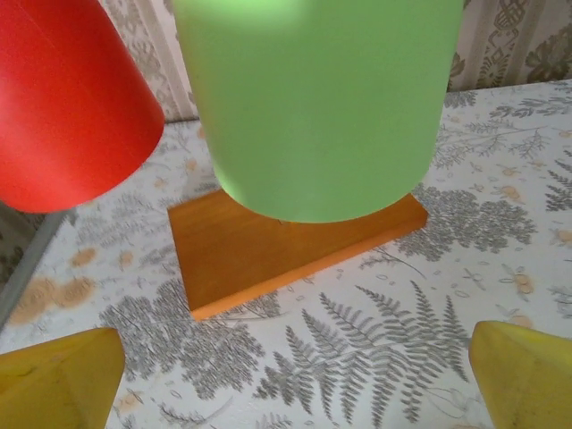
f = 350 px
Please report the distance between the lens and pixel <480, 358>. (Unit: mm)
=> 89
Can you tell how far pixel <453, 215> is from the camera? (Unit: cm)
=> 31.2
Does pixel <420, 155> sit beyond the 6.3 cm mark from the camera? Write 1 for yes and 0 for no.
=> 1
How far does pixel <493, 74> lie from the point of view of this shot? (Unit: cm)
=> 43.1
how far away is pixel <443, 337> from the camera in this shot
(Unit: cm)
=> 24.6
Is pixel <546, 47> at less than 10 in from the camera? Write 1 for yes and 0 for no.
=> 0
